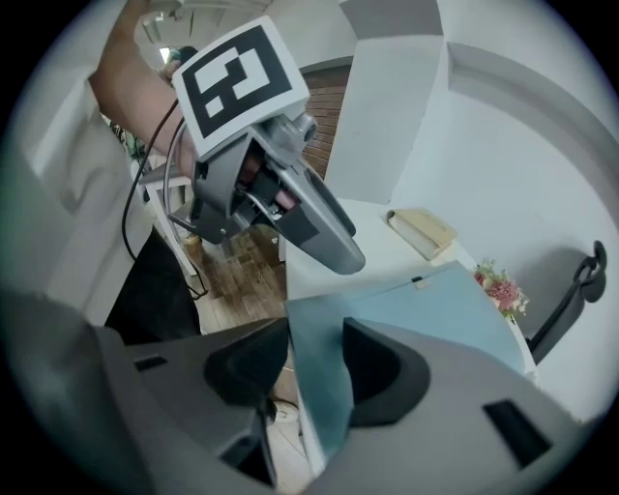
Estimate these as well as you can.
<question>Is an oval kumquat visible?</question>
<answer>No</answer>
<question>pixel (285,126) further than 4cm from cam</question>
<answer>Yes</answer>
